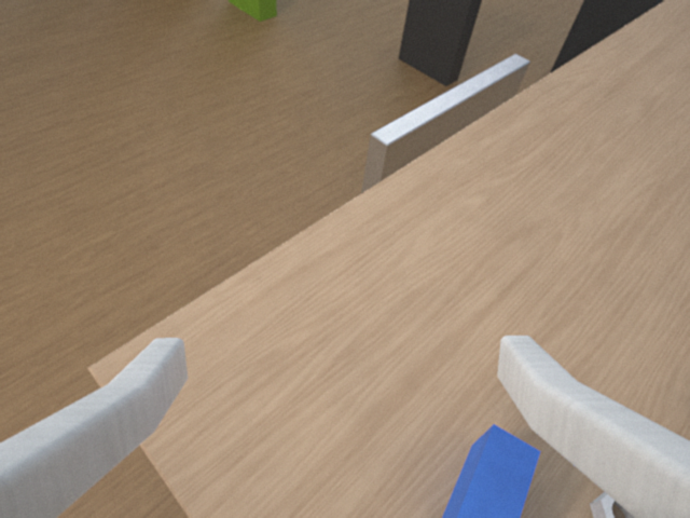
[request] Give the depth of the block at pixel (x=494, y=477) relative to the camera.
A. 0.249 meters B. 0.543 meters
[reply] A. 0.249 meters
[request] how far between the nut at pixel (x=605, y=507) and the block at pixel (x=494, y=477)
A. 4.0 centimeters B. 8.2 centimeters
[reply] B. 8.2 centimeters
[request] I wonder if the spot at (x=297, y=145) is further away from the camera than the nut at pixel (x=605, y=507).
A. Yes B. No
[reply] A. Yes
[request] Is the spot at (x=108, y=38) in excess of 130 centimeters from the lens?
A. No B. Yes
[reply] B. Yes
